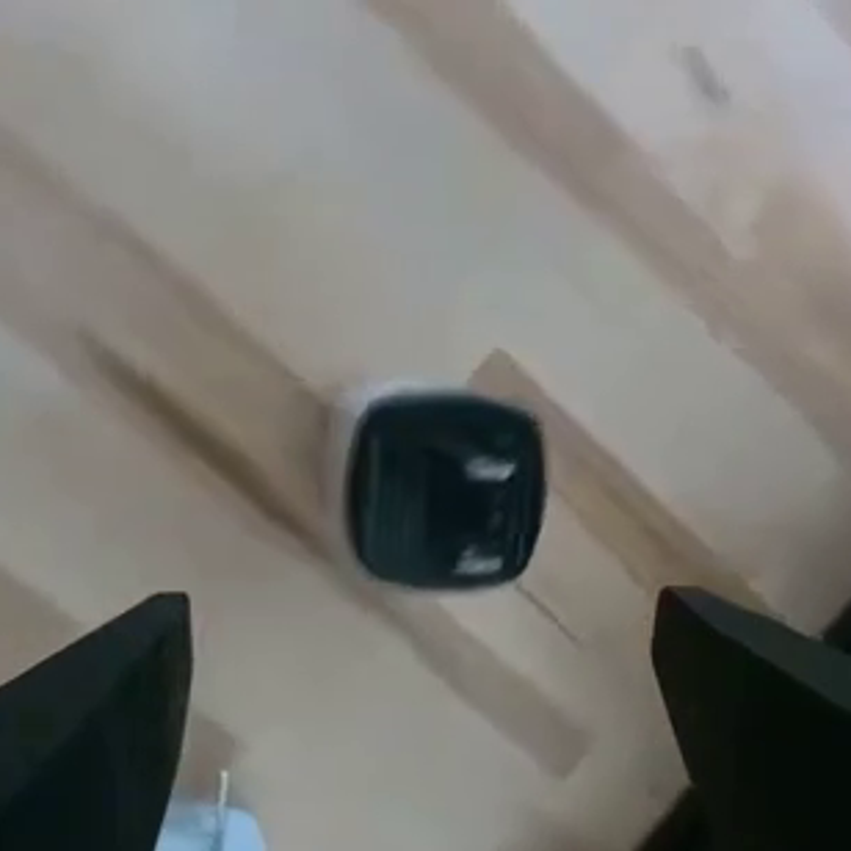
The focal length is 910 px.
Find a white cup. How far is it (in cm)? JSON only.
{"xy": [437, 487], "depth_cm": 13.3}
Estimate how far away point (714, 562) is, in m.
0.18
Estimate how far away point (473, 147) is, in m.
0.16
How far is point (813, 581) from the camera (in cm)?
18.5
